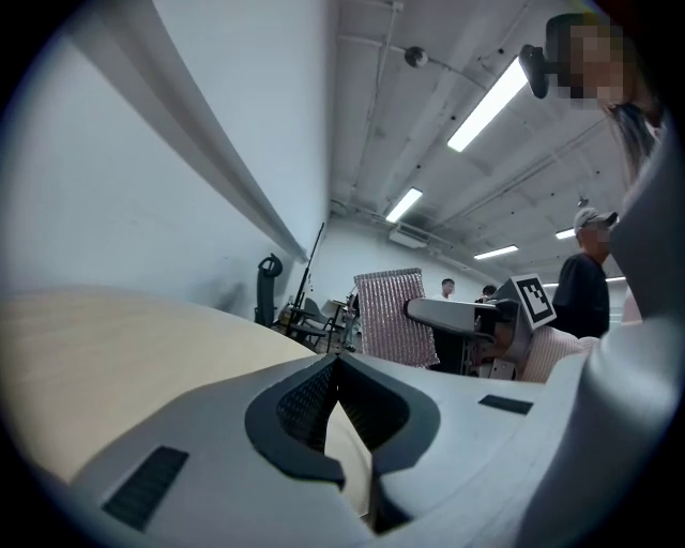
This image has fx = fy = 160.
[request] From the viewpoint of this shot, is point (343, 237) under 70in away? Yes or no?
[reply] no
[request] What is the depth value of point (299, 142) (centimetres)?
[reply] 118.9cm
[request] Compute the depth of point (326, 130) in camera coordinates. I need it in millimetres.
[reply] 1683mm
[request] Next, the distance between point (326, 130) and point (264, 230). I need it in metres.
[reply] 1.528m
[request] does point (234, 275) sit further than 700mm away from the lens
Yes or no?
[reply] yes
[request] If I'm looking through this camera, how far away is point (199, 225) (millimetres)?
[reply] 703mm
